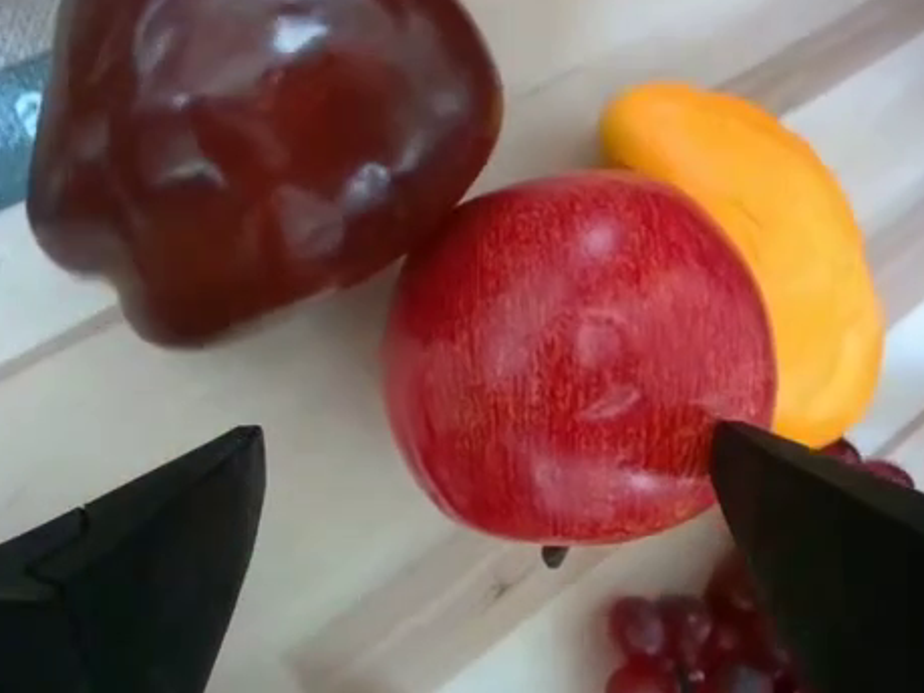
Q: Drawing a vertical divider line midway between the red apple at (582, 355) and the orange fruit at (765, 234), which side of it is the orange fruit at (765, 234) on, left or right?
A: Right
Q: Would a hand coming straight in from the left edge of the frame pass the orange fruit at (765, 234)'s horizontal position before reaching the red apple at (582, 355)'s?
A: No
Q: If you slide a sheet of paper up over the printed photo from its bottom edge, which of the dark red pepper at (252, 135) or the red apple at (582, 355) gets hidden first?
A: The red apple
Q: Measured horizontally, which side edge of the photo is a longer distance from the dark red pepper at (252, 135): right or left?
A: Right
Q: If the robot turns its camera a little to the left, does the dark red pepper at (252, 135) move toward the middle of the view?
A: Yes
